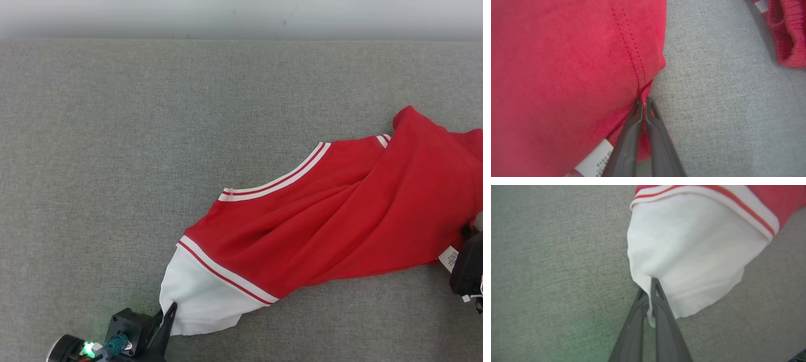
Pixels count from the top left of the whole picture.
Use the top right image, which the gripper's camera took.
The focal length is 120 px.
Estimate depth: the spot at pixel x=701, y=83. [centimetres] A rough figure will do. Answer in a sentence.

From the lens, the spot at pixel x=701, y=83 is about 11 centimetres away.

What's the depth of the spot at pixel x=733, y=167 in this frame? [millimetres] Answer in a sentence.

Looking through the camera, the spot at pixel x=733, y=167 is about 95 millimetres away.

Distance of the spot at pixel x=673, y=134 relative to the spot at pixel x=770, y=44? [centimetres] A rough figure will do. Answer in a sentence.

As the crow flies, the spot at pixel x=770, y=44 to the spot at pixel x=673, y=134 is 14 centimetres.

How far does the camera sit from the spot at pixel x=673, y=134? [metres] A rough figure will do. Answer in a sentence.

From the viewpoint of this photo, the spot at pixel x=673, y=134 is 0.10 metres away.

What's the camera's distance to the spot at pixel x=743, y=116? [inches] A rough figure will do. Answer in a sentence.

From where the picture was taken, the spot at pixel x=743, y=116 is about 4 inches away.

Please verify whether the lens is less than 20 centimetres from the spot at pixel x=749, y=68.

yep

